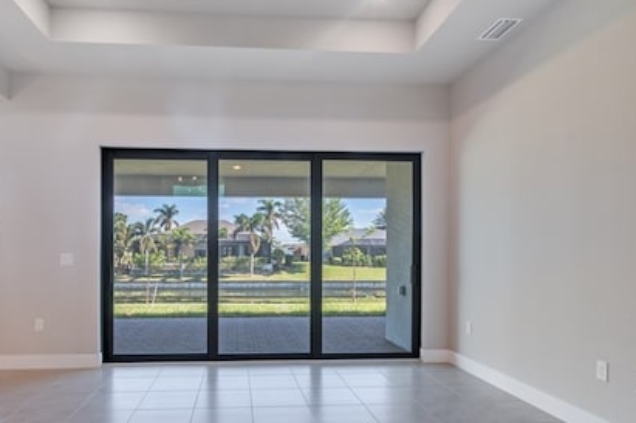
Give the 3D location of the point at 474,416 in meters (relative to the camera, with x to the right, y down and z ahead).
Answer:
(1.13, 1.52, 3.11)

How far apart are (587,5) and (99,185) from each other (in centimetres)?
433

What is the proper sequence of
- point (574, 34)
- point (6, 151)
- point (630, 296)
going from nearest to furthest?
point (630, 296) < point (574, 34) < point (6, 151)

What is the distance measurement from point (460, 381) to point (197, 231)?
3031 mm

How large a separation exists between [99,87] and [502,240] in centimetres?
421

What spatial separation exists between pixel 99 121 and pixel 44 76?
72 cm

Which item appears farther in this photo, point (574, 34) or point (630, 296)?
point (574, 34)

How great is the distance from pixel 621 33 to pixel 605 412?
236 cm

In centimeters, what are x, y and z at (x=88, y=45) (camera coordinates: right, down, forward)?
(-204, -146, 354)

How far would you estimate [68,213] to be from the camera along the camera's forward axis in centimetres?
401

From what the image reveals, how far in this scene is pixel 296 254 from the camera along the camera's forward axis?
4.61 meters

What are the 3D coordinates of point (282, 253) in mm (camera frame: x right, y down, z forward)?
(-425, 482, 4586)

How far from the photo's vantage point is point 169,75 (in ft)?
13.8

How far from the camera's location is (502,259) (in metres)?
3.90

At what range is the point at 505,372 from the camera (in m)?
3.77

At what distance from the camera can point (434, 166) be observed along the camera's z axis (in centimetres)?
485

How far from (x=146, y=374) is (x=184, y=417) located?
1256mm

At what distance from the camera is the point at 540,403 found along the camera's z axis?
131 inches

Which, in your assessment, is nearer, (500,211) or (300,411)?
(300,411)

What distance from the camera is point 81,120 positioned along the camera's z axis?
4.10 meters

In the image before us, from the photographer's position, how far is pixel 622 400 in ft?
8.88

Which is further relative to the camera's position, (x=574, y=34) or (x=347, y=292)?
(x=347, y=292)

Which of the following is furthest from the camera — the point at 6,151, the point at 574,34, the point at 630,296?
the point at 6,151
